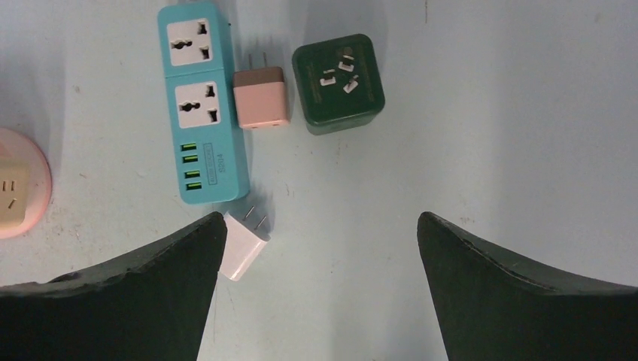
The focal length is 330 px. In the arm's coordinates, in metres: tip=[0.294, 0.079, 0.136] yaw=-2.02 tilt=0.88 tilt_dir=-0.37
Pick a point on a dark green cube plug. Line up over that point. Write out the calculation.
Dark green cube plug: at (338, 77)
Where the gripper would land: (335, 200)
Gap right in the picture ≈ 0.005 m
Gap up in the picture ≈ 0.088 m
Picture right, in the arm's axes = (cos(yaw), sin(yaw)) = (cos(-2.02), sin(-2.02)) = (-0.434, -0.901)
Picture up, in the arm's axes = (-sin(yaw), cos(yaw)) = (0.901, -0.434)
Move = gap right × picture right + gap up × picture up = 0.005 × (-0.434, -0.901) + 0.088 × (0.901, -0.434) = (0.077, -0.043) m
Goal = tip + move = (0.294, 0.079) + (0.077, -0.043) = (0.371, 0.036) m
Distance to move = √(0.077² + (-0.043)²) = 0.088 m
Lined up already (within 0.02 m)? 0.088 ≥ 0.02, so no
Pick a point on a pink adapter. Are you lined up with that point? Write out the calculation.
Pink adapter: at (25, 173)
Where the gripper would land: (335, 200)
Gap right in the picture ≈ -0.247 m
Gap up in the picture ≈ 0.024 m
Picture right, in the arm's axes = (cos(yaw), sin(yaw)) = (cos(-2.02), sin(-2.02)) = (-0.434, -0.901)
Picture up, in the arm's axes = (-sin(yaw), cos(yaw)) = (0.901, -0.434)
Move = gap right × picture right + gap up × picture up = -0.247 × (-0.434, -0.901) + 0.024 × (0.901, -0.434) = (0.129, 0.212) m
Goal = tip + move = (0.294, 0.079) + (0.129, 0.212) = (0.423, 0.291) m
Distance to move = √(0.129² + 0.212²) = 0.248 m
Lined up (within 0.02 m)? 0.248 ≥ 0.02, so no
